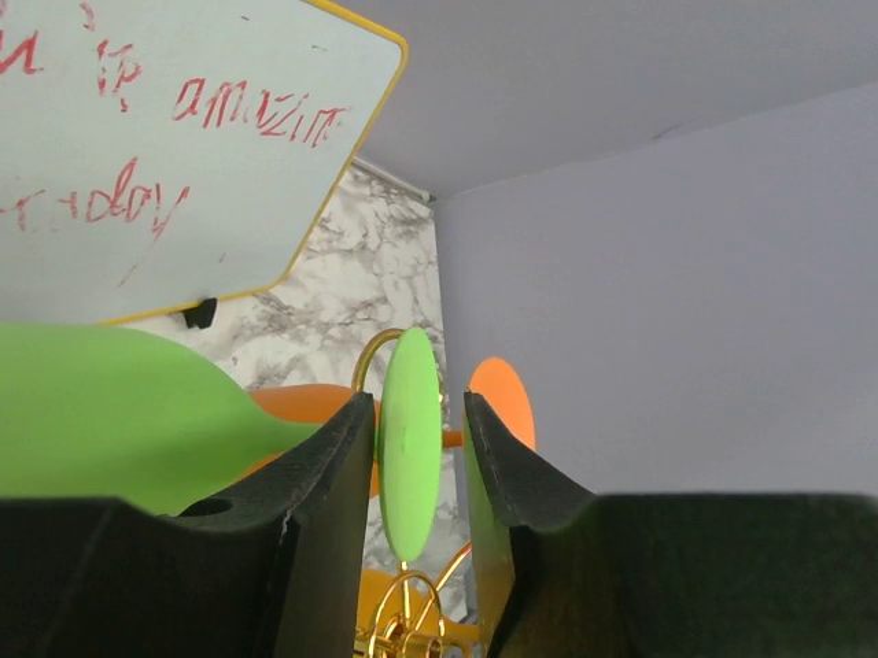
### How far is the whiteboard seen at (181, 137) laterally from where the fingertips are in centimeters? Leave out the unit. Use signs: + is right.
-16.0

### I need the approach-axis distance from the fingertips to the whiteboard seen at (181, 137). Report lengths in centimeters. Leave out the unit.
23.4

